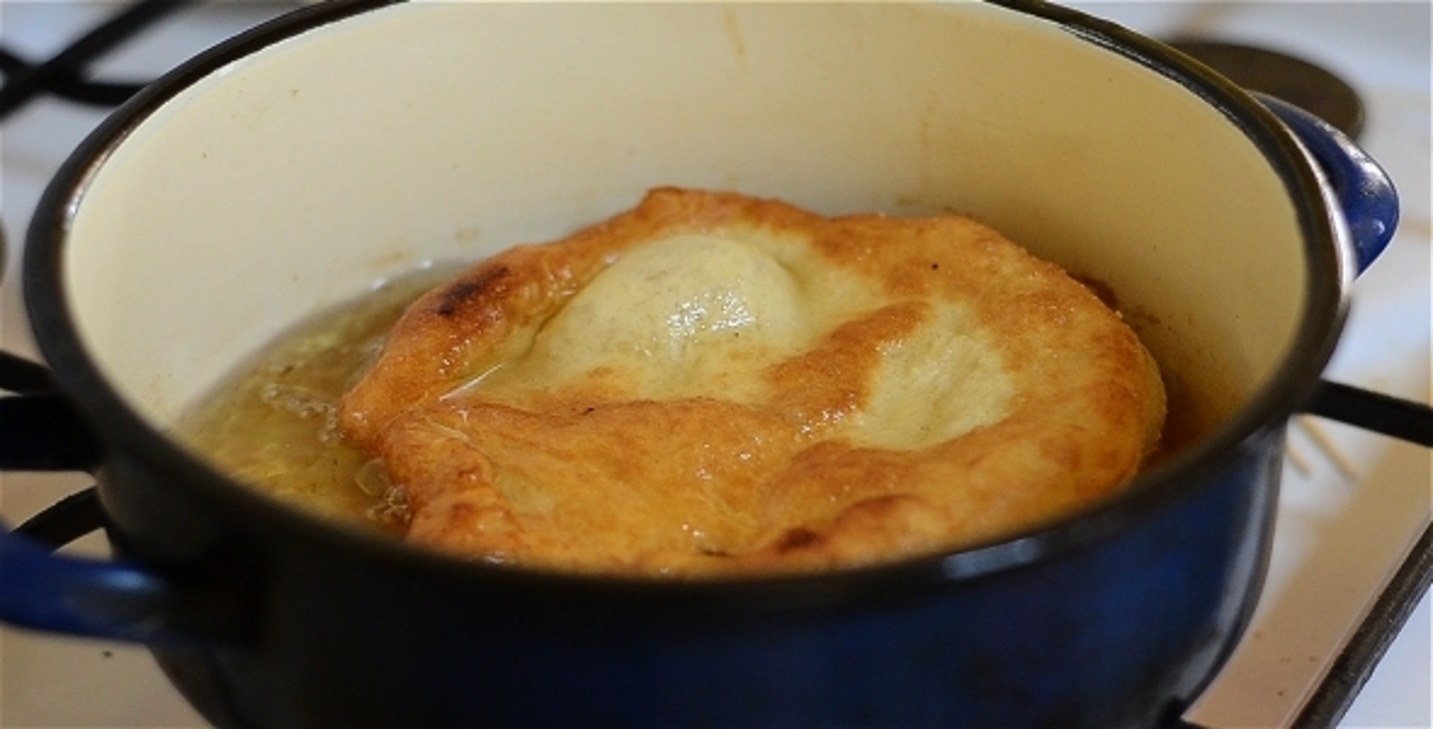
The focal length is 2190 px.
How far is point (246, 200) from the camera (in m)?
0.481
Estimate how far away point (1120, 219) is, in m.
0.482
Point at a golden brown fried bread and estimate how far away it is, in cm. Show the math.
Location: (749, 394)
Endpoints: (341, 416), (1157, 380)
Apparent span = √((1157 - 341)² + (416 - 380)²) = 817 px
Real span ≈ 16.2 cm
Distance = focal length × real span / apparent span = 2190 × 16.2 / 817 = 43.4 cm
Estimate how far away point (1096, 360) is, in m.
0.428
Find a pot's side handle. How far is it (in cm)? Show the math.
Location: (1346, 178)
Endpoints: (1256, 93), (1388, 244)
Apparent span = √((1388 - 1256)² + (244 - 93)²) = 201 px
Real span ≈ 3.9 cm
Distance = focal length × real span / apparent span = 2190 × 3.9 / 201 = 42.5 cm
